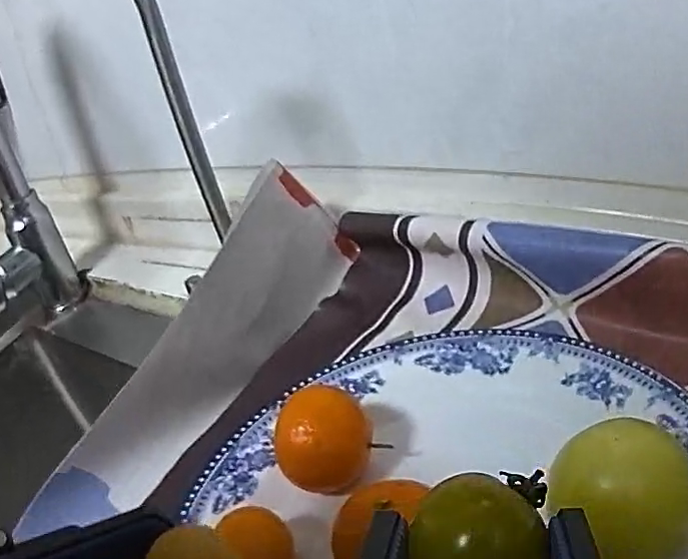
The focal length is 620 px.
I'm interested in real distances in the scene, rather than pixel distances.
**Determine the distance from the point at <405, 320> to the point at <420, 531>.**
roughly 20.9 centimeters

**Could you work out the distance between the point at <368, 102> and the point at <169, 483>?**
roughly 21.8 centimeters

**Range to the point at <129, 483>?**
roughly 27.6 centimeters

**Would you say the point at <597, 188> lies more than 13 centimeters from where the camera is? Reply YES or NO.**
YES

